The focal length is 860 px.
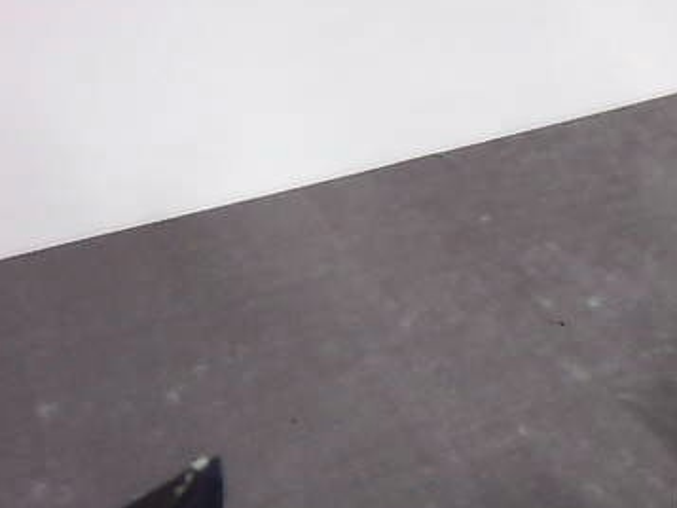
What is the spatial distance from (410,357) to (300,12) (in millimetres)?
317

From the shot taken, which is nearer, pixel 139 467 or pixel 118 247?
pixel 139 467

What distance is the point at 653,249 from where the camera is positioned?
754 mm

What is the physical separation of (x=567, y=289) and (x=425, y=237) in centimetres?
14.2

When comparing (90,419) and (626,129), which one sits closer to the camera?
(90,419)

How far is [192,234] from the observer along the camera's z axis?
80.3 centimetres

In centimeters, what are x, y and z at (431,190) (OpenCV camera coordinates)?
(9.2, -6.3, 85.3)

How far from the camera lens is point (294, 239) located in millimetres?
788

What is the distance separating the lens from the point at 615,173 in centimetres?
86.5

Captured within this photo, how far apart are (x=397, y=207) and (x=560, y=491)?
363 millimetres

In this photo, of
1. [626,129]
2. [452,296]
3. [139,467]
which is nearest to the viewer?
[139,467]

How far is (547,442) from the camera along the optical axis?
0.571 meters

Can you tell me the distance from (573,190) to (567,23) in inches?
7.03

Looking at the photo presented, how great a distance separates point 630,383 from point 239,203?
40.9 cm

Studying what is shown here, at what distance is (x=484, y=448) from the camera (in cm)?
57.1

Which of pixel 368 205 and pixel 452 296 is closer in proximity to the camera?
pixel 452 296

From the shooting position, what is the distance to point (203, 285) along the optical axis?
2.424 ft

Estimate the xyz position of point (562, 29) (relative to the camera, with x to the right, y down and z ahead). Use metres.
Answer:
(0.230, -0.232, 0.884)

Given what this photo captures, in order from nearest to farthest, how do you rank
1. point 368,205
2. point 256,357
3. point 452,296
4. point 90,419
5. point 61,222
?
1. point 90,419
2. point 256,357
3. point 452,296
4. point 61,222
5. point 368,205

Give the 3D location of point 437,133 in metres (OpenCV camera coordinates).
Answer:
(0.102, -0.124, 0.891)

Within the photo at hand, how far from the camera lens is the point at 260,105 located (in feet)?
2.607

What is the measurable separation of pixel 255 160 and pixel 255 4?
142 millimetres

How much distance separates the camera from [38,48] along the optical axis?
0.695 meters
